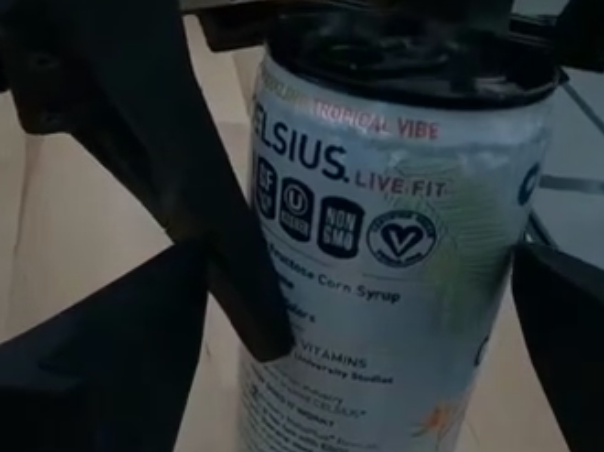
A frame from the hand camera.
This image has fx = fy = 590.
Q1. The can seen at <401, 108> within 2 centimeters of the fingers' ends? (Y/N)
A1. N.

